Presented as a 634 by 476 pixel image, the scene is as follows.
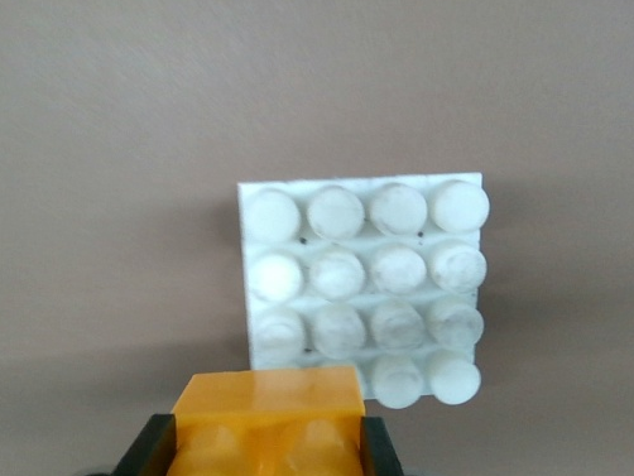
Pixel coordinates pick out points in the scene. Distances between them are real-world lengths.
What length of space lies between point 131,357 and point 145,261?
0.188 feet

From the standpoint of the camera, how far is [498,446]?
0.993ft

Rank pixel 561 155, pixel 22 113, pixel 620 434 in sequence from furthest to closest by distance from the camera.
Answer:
pixel 620 434 → pixel 561 155 → pixel 22 113

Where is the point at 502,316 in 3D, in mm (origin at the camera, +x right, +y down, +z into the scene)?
(106, 45, 283)

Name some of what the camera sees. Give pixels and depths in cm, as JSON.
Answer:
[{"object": "small orange-yellow two-stud plastic brick", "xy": [267, 451], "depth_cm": 15.3}]

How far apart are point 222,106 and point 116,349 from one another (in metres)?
0.145

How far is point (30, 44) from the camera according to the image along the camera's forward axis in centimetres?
23.0

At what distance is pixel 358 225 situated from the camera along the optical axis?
0.244 m

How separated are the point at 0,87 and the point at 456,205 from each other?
231mm

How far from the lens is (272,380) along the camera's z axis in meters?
0.179

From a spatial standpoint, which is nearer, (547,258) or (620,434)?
(547,258)

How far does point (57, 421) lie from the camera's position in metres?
0.275

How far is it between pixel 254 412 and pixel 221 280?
0.120 meters

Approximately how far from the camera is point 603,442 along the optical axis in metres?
0.308

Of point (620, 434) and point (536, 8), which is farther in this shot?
point (620, 434)

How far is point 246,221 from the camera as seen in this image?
241mm

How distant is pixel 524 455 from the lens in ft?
1.004

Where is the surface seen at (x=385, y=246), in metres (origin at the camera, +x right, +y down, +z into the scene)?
(0.036, 0.005, 0.258)
